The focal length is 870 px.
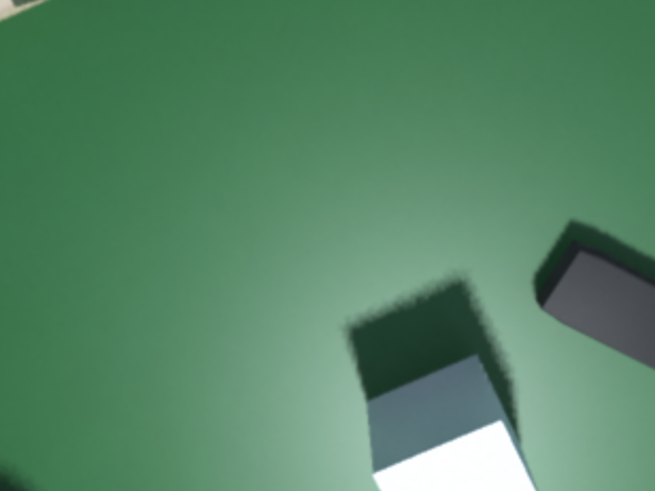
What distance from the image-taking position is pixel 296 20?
187 millimetres

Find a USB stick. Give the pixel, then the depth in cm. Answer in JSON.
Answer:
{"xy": [641, 317], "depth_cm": 20.4}

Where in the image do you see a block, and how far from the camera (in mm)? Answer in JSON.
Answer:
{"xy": [449, 449], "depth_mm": 190}

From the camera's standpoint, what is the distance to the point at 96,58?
0.189 metres

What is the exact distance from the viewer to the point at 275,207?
0.202 meters

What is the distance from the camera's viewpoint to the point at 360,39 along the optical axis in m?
0.188

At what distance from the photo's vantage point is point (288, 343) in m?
0.214

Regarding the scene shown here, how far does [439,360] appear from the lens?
216 mm
